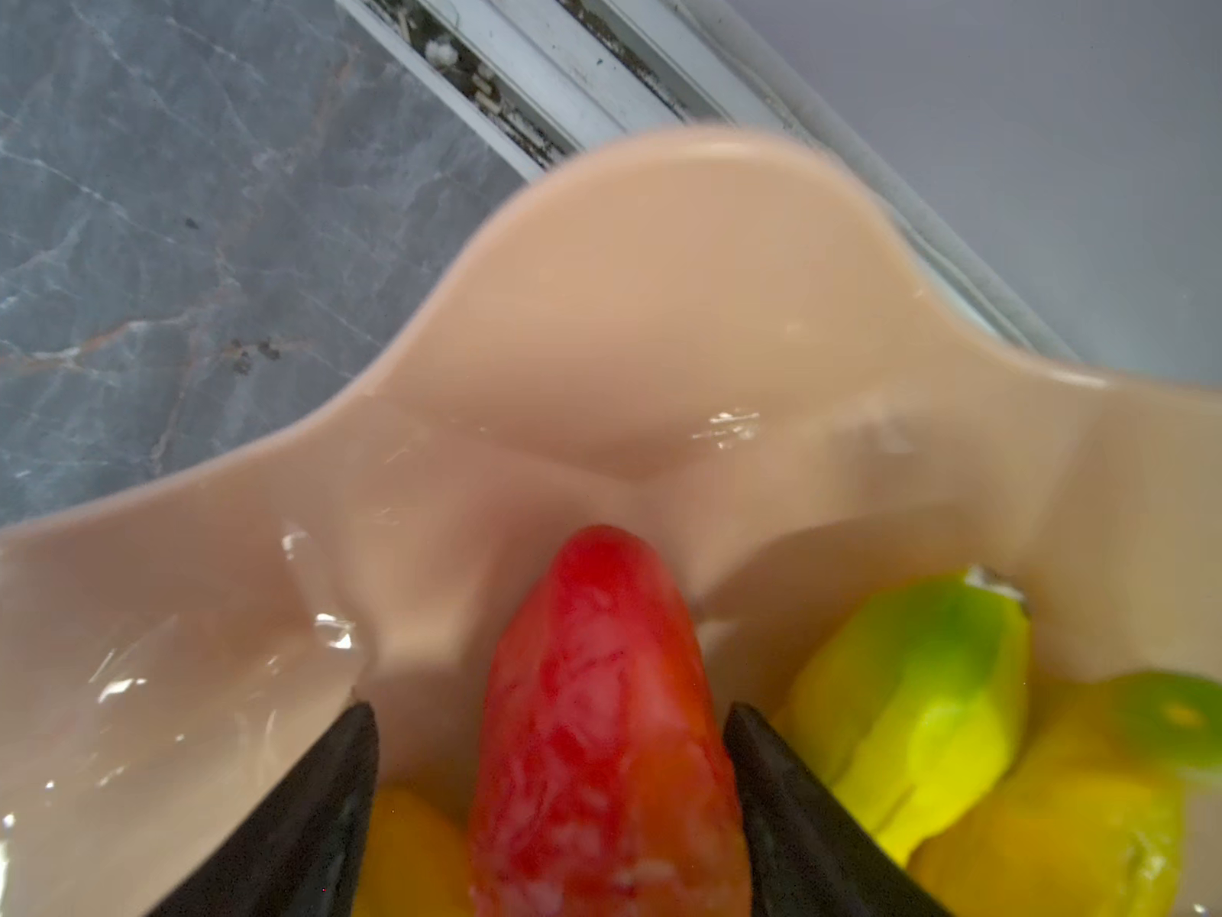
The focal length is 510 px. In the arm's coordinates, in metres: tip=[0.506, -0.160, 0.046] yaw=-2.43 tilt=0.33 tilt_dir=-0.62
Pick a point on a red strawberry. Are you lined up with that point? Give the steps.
Red strawberry: pixel (603, 819)
Going straight down, the gripper lands at: (553, 641)
Error right in the picture: about 0.010 m
Error up in the picture: about 0.010 m (measured in the arm's xy plane; from this camera angle, the point appears below the landing spot)
Picture right, in the arm's axes = (cos(yaw), sin(yaw)) = (cos(-2.43), sin(-2.43)) = (-0.757, -0.653)
Picture up, in the arm's axes = (-sin(yaw), cos(yaw)) = (0.653, -0.757)
Move = error right * picture right + error up * picture up = 0.010 * (-0.757, -0.653) + 0.010 * (0.653, -0.757) = (-0.001, -0.014) m
Goal = tip + move = (0.506, -0.160) + (-0.001, -0.014) = (0.505, -0.174) m
Distance to move = sqrt((-0.001)^2 + (-0.014)^2) = 0.014 m
Lined up (within 0.02 m)? 0.014 < 0.02, so yes
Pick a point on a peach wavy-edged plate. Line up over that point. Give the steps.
Peach wavy-edged plate: pixel (628, 335)
Going straight down, the gripper lands at: (553, 641)
Error right in the picture: about 0.012 m
Error up in the picture: about 0.066 m
Picture right, in the arm's axes = (cos(yaw), sin(yaw)) = (cos(-2.43), sin(-2.43)) = (-0.757, -0.653)
Picture up, in the arm's axes = (-sin(yaw), cos(yaw)) = (0.653, -0.757)
Move = error right * picture right + error up * picture up = 0.012 * (-0.757, -0.653) + 0.066 * (0.653, -0.757) = (0.034, -0.058) m
Goal = tip + move = (0.506, -0.160) + (0.034, -0.058) = (0.540, -0.218) m
Distance to move = sqrt(0.034^2 + (-0.058)^2) = 0.067 m
Lined up to begin with (within 0.02 m)? 0.067 >= 0.02, so no
